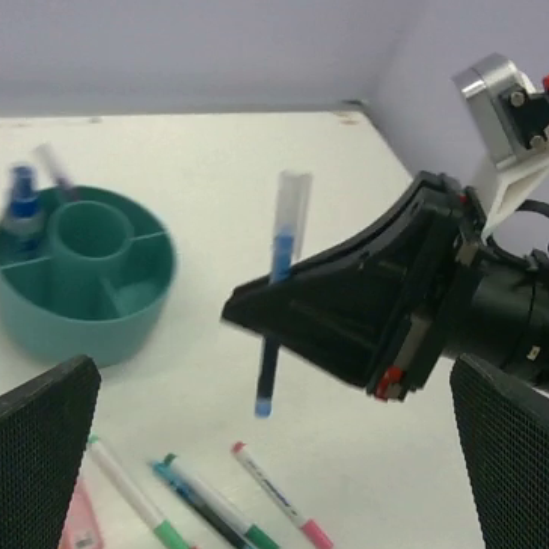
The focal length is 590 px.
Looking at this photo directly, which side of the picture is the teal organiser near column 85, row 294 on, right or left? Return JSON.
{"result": "left"}
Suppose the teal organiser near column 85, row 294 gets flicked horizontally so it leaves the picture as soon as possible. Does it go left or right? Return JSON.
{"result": "left"}
